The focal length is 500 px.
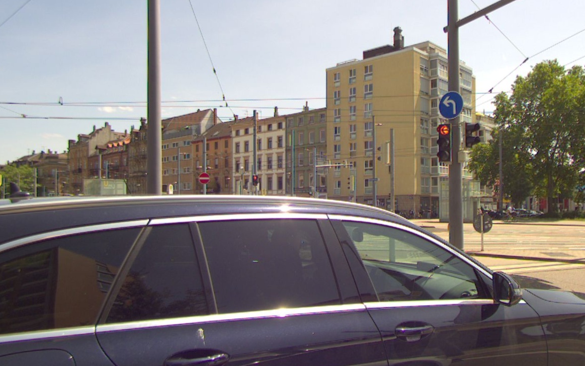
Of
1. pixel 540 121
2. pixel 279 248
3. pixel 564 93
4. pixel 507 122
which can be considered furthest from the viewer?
pixel 507 122

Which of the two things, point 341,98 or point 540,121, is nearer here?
point 540,121

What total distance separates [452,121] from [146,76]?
7101 centimetres

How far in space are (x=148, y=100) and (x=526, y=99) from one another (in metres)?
65.3

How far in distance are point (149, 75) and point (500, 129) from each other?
2546 inches

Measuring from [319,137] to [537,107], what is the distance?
32019mm

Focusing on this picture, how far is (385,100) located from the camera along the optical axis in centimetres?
7121

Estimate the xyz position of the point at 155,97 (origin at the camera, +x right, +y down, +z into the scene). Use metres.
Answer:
(-2.55, -1.52, 9.33)

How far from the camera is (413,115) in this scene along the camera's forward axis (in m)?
69.0

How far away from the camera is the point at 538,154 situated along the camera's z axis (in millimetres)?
75044

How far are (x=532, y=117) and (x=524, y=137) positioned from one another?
2674mm

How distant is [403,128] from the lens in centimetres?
6902

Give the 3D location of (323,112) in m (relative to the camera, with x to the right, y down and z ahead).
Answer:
(4.93, -10.74, 79.35)

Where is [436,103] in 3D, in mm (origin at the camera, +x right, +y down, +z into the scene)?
(3255, -1701, 11189)

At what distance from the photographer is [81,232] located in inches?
70.2

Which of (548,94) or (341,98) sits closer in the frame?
(548,94)

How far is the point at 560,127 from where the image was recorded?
58.1m

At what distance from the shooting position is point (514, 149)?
6338 cm

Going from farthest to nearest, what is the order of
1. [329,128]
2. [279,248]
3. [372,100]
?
[329,128], [372,100], [279,248]

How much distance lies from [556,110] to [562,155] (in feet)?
31.0

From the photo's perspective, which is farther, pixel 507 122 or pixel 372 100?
pixel 372 100

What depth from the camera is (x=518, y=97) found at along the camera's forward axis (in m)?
65.0

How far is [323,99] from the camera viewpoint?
79.1 m
